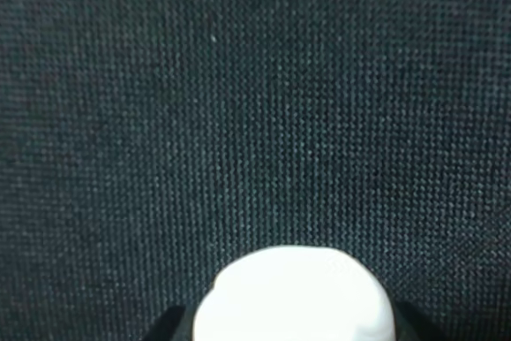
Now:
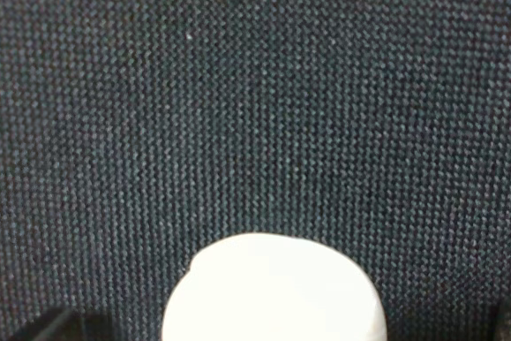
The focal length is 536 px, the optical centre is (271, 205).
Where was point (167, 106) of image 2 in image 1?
[195, 100]
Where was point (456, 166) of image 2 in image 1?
[453, 145]
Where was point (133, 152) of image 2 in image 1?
[166, 141]
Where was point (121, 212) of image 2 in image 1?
[156, 195]
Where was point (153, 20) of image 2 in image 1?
[182, 26]
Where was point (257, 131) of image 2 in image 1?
[274, 119]
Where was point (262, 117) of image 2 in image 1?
[278, 107]
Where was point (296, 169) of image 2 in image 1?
[310, 152]
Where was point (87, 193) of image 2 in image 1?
[127, 179]
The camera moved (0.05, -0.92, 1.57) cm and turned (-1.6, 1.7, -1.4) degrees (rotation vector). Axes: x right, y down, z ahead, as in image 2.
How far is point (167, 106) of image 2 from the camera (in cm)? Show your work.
In image 1: (195, 100)
Lens distortion: small
With the camera's turn undone = (195, 100) rotated by (1.6, -1.7, 1.4) degrees = (181, 82)
Shift in y = 82 − 106 = -24 px
Pixels from centre = 82 − 205 = -123 px
Depth = (focal length × move down − pixels from centre × move ahead) / shift = (536 × (-0.92) − (-123) × 1.57) / (-24) = (-493.12 − (-193.11)) / (-24) = -300.01 / (-24) = 12.5 cm
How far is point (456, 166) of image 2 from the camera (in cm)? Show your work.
In image 1: (453, 145)
Lens distortion: small
With the camera's turn undone = (453, 145) rotated by (1.6, -1.7, 1.4) degrees = (438, 135)
Shift in y = 135 − 166 = -31 px
Pixels from centre = 135 − 205 = -70 px
Depth = (focal length × move down − pixels from centre × move ahead) / shift = (536 × (-0.92) − (-70) × 1.57) / (-31) = (-493.12 − (-109.9)) / (-31) = -383.22 / (-31) = 12.4 cm
